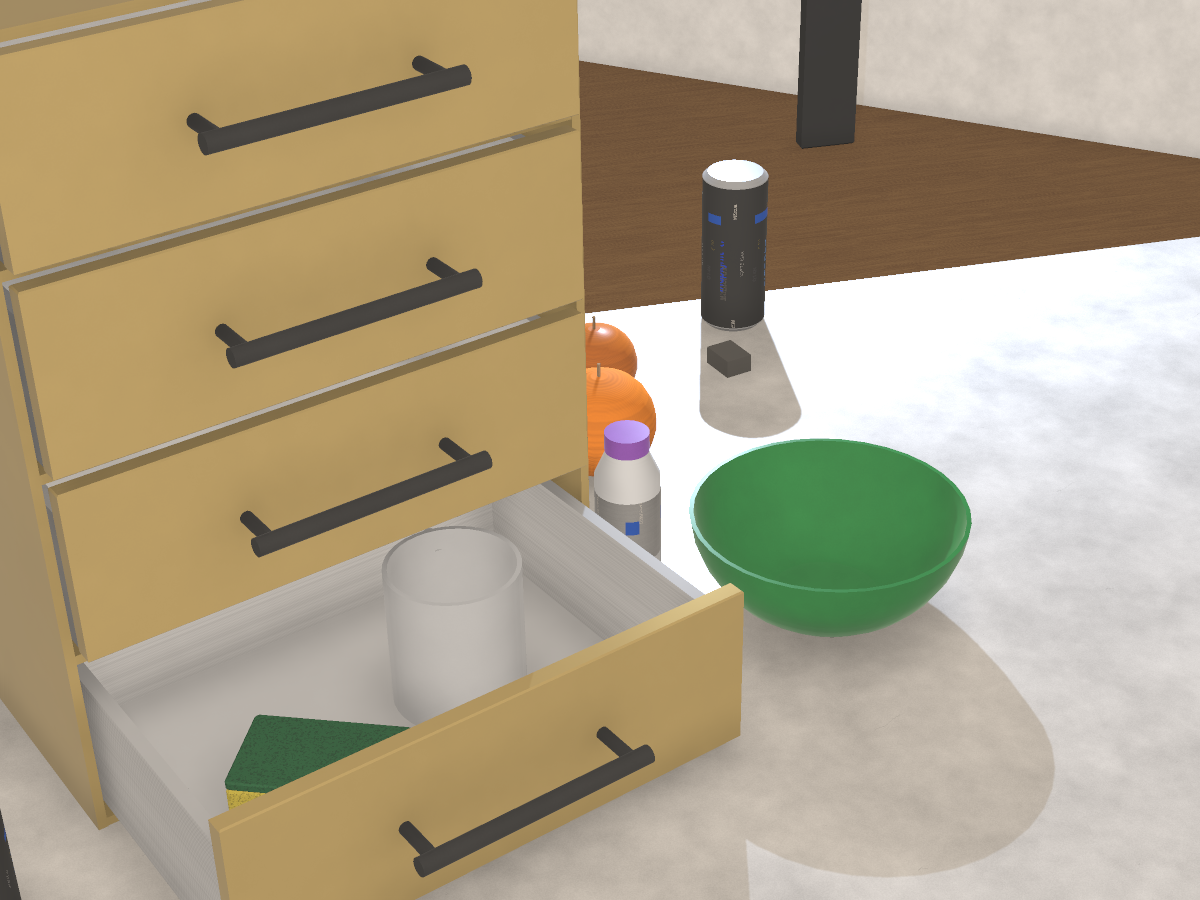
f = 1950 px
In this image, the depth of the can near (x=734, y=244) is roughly 5.2 ft.
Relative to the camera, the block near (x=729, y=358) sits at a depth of 5.1 ft.
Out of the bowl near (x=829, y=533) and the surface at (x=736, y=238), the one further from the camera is the surface at (x=736, y=238).
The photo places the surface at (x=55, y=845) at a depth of 3.6 ft.
